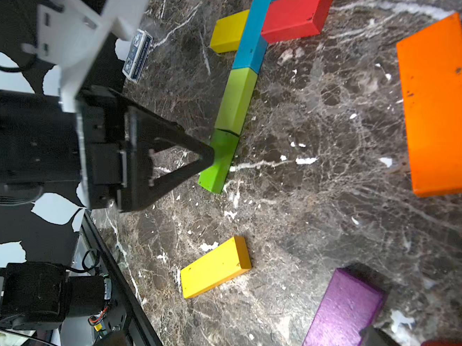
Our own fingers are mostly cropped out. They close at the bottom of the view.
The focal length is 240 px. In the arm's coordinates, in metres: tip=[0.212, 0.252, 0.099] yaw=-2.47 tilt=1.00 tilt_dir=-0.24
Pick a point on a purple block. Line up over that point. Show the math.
Purple block: pixel (352, 301)
Where the gripper would land: (325, 318)
Gap right in the image: about 0.019 m
Gap up in the image: about 0.011 m
Image right, in the arm's axes = (cos(yaw), sin(yaw)) = (cos(-2.47), sin(-2.47)) = (-0.783, -0.622)
Image up, in the arm's axes = (-sin(yaw), cos(yaw)) = (0.622, -0.783)
Move = gap right * image right + gap up * image up = 0.019 * (-0.783, -0.622) + 0.011 * (0.622, -0.783) = (-0.008, -0.020) m
Goal = tip + move = (0.212, 0.252) + (-0.008, -0.020) = (0.204, 0.232) m
Distance to move = sqrt((-0.008)^2 + (-0.020)^2) = 0.022 m
Lined up to begin with (within 0.02 m)? 0.022 >= 0.02, so no
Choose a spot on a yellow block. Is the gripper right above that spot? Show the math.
Yellow block: pixel (226, 263)
Where the gripper would land: (325, 318)
Gap right in the image: about -0.091 m
Gap up in the image: about 0.034 m
Image right, in the arm's axes = (cos(yaw), sin(yaw)) = (cos(-2.47), sin(-2.47)) = (-0.783, -0.622)
Image up, in the arm's axes = (-sin(yaw), cos(yaw)) = (0.622, -0.783)
Move = gap right * image right + gap up * image up = -0.091 * (-0.783, -0.622) + 0.034 * (0.622, -0.783) = (0.092, 0.030) m
Goal = tip + move = (0.212, 0.252) + (0.092, 0.030) = (0.304, 0.282) m
Distance to move = sqrt(0.092^2 + 0.030^2) = 0.097 m
Lined up (within 0.02 m)? 0.097 >= 0.02, so no
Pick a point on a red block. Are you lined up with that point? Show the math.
Red block: pixel (298, 13)
Where the gripper would land: (325, 318)
Gap right in the image: about 0.001 m
Gap up in the image: about 0.225 m
Image right, in the arm's axes = (cos(yaw), sin(yaw)) = (cos(-2.47), sin(-2.47)) = (-0.783, -0.622)
Image up, in the arm's axes = (-sin(yaw), cos(yaw)) = (0.622, -0.783)
Move = gap right * image right + gap up * image up = 0.001 * (-0.783, -0.622) + 0.225 * (0.622, -0.783) = (0.139, -0.177) m
Goal = tip + move = (0.212, 0.252) + (0.139, -0.177) = (0.351, 0.075) m
Distance to move = sqrt(0.139^2 + (-0.177)^2) = 0.225 m
Lined up (within 0.02 m)? 0.225 >= 0.02, so no
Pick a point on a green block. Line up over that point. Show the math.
Green block: pixel (242, 79)
Where the gripper would land: (325, 318)
Gap right in the image: about -0.065 m
Gap up in the image: about 0.203 m
Image right, in the arm's axes = (cos(yaw), sin(yaw)) = (cos(-2.47), sin(-2.47)) = (-0.783, -0.622)
Image up, in the arm's axes = (-sin(yaw), cos(yaw)) = (0.622, -0.783)
Move = gap right * image right + gap up * image up = -0.065 * (-0.783, -0.622) + 0.203 * (0.622, -0.783) = (0.177, -0.119) m
Goal = tip + move = (0.212, 0.252) + (0.177, -0.119) = (0.389, 0.133) m
Distance to move = sqrt(0.177^2 + (-0.119)^2) = 0.213 m
Lined up to begin with (within 0.02 m)? 0.213 >= 0.02, so no
